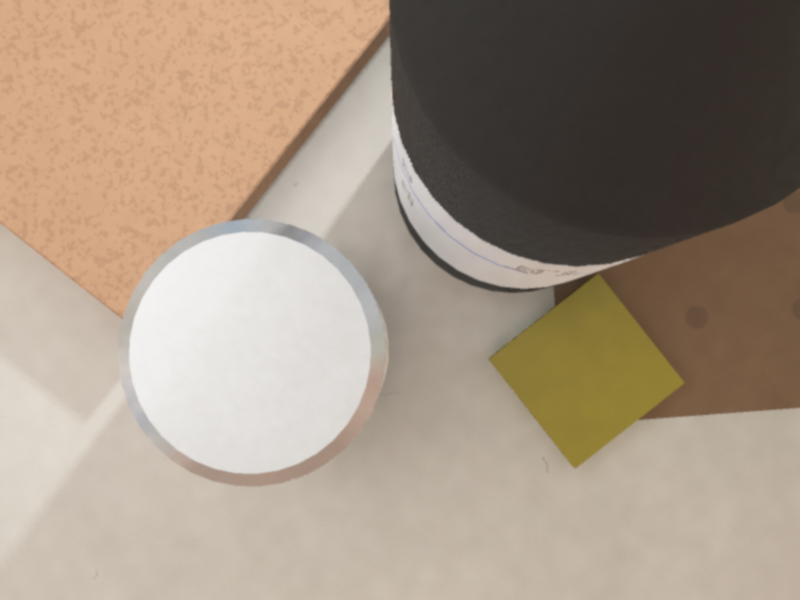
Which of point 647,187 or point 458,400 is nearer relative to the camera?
point 647,187

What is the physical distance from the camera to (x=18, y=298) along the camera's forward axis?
1.412ft

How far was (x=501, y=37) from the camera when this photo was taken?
17.5 centimetres

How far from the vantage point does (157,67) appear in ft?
1.35

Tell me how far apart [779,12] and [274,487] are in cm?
31.0

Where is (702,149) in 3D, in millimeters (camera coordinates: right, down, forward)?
(46, -23, 177)

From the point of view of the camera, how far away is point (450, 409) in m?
0.43

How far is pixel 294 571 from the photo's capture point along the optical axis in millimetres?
427

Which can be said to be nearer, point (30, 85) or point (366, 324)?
point (366, 324)

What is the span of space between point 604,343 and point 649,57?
27.0 cm

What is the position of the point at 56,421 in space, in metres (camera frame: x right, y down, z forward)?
(-0.126, 0.044, 0.429)

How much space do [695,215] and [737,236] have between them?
25.0 cm

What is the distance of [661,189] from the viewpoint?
7.32 inches

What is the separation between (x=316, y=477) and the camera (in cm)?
42.8

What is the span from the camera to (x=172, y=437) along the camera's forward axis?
31.9 cm

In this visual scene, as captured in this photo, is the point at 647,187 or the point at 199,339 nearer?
the point at 647,187

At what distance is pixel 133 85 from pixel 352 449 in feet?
0.50
